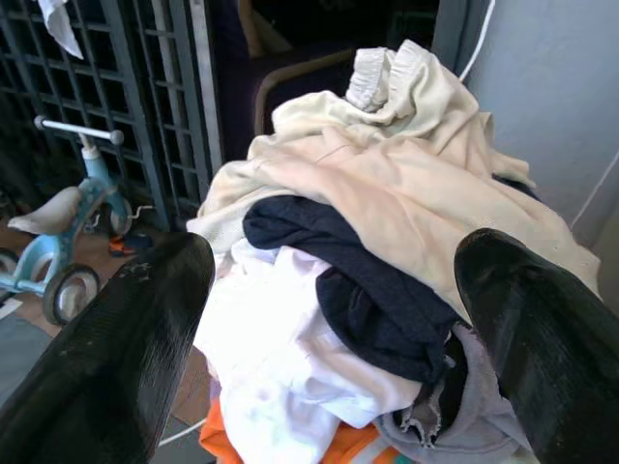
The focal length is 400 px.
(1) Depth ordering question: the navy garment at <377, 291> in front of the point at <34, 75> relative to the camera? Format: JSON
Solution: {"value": true}
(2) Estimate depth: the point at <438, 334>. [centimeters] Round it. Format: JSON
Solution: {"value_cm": 24}
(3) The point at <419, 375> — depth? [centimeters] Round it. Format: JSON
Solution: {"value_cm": 23}
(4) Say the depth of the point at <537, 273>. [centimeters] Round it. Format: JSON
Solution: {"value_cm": 7}
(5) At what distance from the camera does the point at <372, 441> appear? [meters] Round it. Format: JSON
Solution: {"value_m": 0.25}
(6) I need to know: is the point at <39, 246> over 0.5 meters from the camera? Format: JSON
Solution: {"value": true}
